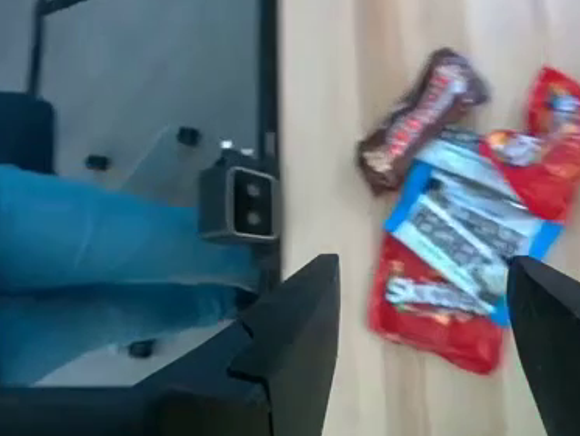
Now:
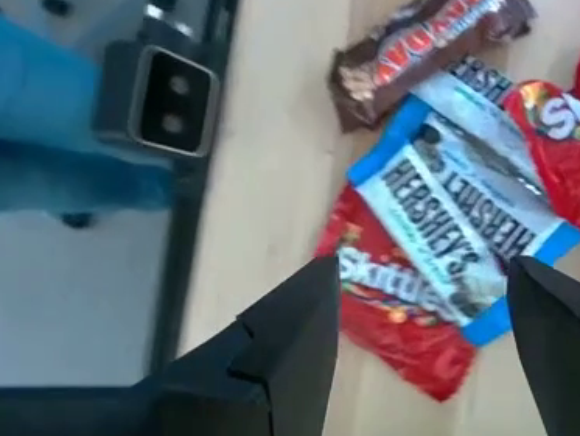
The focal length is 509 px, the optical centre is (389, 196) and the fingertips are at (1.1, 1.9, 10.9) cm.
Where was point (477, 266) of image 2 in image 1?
[490, 267]
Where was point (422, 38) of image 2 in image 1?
[415, 120]
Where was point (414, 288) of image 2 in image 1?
[452, 297]
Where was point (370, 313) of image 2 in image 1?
[424, 322]
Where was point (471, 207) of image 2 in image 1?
[478, 227]
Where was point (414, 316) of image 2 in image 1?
[457, 317]
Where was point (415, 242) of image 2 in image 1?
[443, 260]
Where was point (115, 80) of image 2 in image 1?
[209, 196]
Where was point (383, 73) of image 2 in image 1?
[393, 150]
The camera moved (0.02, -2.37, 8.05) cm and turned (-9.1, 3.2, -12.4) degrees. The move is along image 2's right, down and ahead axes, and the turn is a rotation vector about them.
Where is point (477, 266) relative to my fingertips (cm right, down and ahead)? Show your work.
Match in image 1: (490, 267)
Lens distortion: small
Without the rotation = (490, 267) rotated by (9.1, -3.2, 12.4) degrees = (451, 203)
Parallax in y = 203 - 266 = -63 px
Pixels from centre = 203 - 196 = 7 px
Depth = (focal length · move down - pixels from centre · move ahead) / parallax = (509 · (-2.37) - 7 · 8.05) / (-63) = (-1206.33 - 56.35) / (-63) = -1262.68 / (-63) = 20.0 cm
Right of the camera = (x - centre x) · depth / focal length = (477 - 389) · 20.0 / 509 = 3.5 cm
Down from the camera = (y - centre y) · depth / focal length = (266 - 196) · 20.0 / 509 = 2.8 cm
Offset = (right, down, depth) - fingertips = (3.5, 2.8, 20.0) - (1.1, 1.9, 10.9) = (2.4, 0.9, 9.1) cm
If I closed now, would that point be between the fingertips? no
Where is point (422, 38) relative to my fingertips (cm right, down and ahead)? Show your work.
Match in image 1: (415, 120)
Lens distortion: small, but the shift is too small to rely on once the turn is undone
Depth ≈ 20.3 cm
Right of the camera = (x - centre x) · depth / focal length = (422 - 389) · 20.3 / 509 = 1.3 cm
Down from the camera = (y - centre y) · depth / focal length = (38 - 196) · 20.3 / 509 = -6.3 cm
Offset = (right, down, depth) - fingertips = (1.3, -6.3, 20.3) - (1.1, 1.9, 10.9) = (0.2, -8.2, 9.4) cm
If I closed now, would that point be between the fingertips? no
